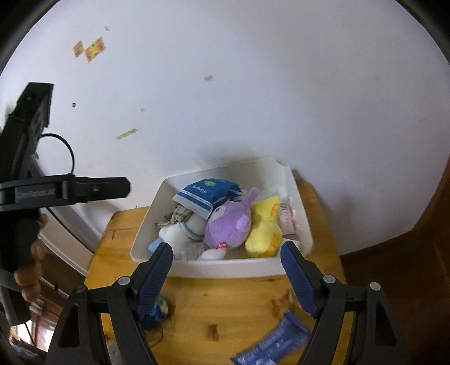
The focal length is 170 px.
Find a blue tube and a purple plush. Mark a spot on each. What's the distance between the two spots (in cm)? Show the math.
Blue tube: at (289, 335), depth ~ 15.7 cm
Purple plush: at (228, 225), depth ~ 23.6 cm
Difference in the image plane ~ 16.1 cm
Depth difference = 23.6 - 15.7 = 7.9 cm
Total distance = sqrt(difference in the image plane**2 + depth difference**2) = sqrt(16.1**2 + 7.9**2) = 17.9 cm
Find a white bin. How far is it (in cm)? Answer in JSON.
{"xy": [266, 174], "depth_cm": 36.1}
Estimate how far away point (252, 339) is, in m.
0.170
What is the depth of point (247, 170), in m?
0.361
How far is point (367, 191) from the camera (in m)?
0.387
